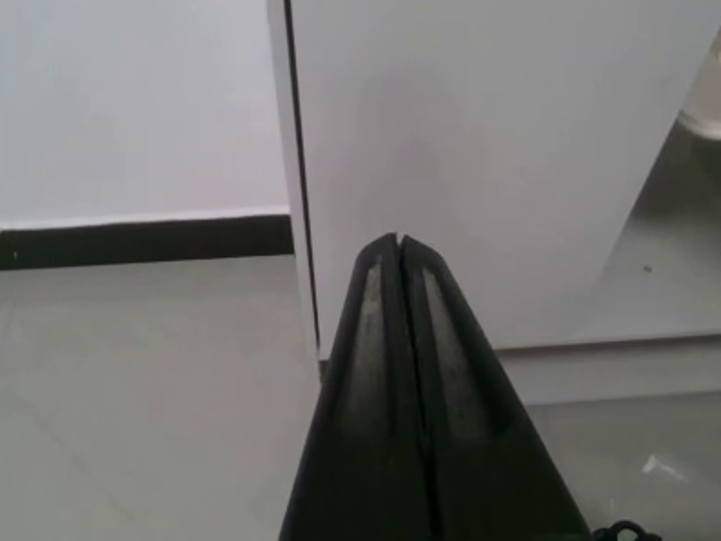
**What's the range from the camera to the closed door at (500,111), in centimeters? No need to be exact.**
31

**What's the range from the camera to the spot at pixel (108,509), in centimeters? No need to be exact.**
52

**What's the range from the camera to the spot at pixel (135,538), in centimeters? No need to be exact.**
51

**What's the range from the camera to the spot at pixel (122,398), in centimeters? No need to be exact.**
59

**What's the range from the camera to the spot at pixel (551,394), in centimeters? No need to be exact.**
60

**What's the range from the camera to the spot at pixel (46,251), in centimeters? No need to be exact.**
66

